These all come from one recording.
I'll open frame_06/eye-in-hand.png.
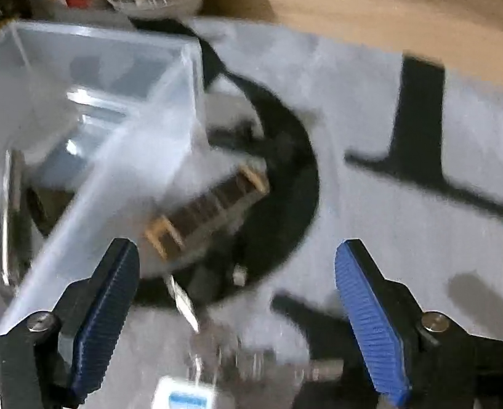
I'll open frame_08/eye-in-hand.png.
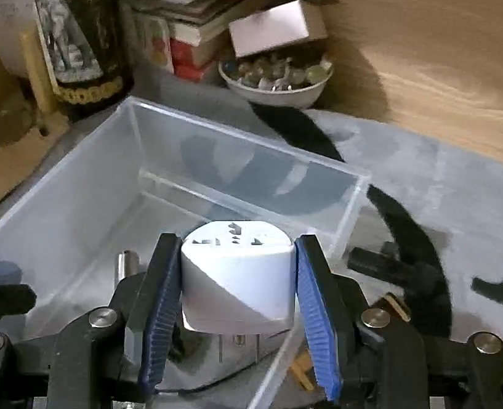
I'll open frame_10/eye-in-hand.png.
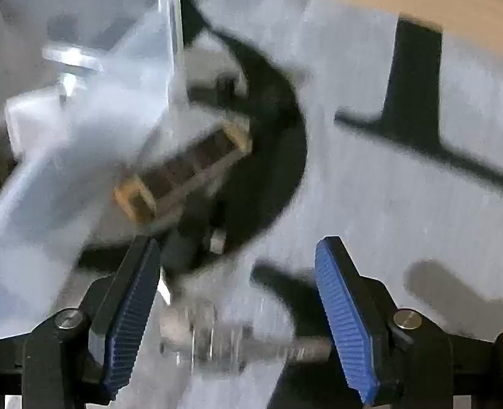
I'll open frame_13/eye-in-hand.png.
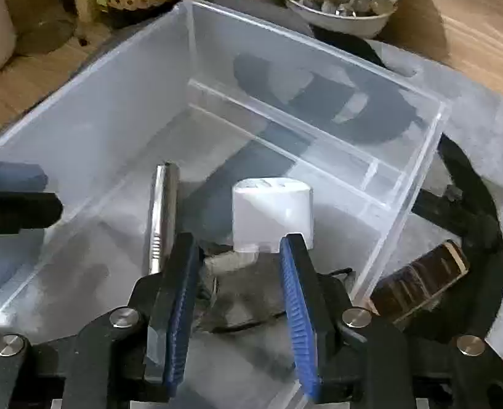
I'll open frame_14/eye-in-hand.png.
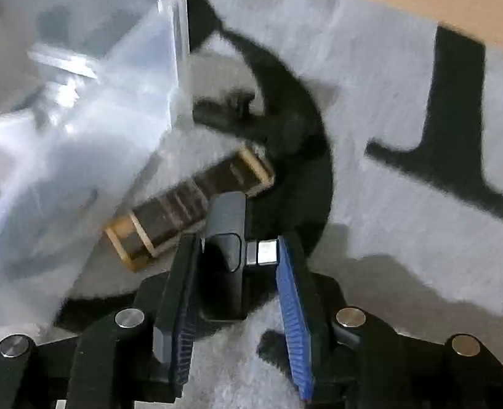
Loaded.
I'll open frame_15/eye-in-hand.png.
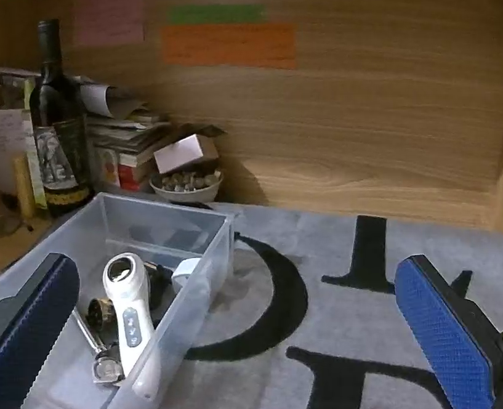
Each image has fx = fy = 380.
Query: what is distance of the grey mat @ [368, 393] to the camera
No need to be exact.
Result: 11 inches
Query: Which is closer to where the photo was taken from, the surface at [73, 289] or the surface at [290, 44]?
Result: The surface at [73, 289]
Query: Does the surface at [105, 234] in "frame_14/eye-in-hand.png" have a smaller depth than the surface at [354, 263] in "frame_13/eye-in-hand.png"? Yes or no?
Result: Yes
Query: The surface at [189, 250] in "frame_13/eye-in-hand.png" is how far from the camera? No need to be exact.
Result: 4 inches
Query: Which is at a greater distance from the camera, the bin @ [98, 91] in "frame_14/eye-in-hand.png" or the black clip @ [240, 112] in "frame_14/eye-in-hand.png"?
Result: The black clip
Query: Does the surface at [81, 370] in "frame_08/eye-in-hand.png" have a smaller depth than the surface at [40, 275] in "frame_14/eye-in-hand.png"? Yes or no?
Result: Yes
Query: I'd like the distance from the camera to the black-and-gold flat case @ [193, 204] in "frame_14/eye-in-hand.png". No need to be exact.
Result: 7 inches
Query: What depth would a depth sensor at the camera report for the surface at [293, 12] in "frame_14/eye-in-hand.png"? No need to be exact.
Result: 10 inches
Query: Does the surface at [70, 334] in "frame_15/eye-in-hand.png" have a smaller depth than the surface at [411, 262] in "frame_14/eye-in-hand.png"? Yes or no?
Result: No
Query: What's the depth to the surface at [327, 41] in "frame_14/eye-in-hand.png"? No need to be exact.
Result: 9 inches
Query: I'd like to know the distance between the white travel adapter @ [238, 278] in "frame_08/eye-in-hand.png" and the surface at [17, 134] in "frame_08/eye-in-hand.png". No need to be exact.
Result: 14 inches
